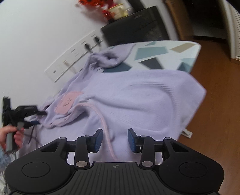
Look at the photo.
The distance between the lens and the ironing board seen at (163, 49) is 34 centimeters.
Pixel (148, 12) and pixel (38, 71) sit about 70 centimeters from each other.
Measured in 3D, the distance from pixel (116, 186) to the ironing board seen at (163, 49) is 42 centimeters.
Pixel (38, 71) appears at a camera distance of 50 centimeters.
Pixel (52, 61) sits 53 centimeters from the camera.
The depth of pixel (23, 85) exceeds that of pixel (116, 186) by 42 centimeters.
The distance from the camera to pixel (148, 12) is 46 centimeters.
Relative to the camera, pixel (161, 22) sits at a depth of 54 centimeters.
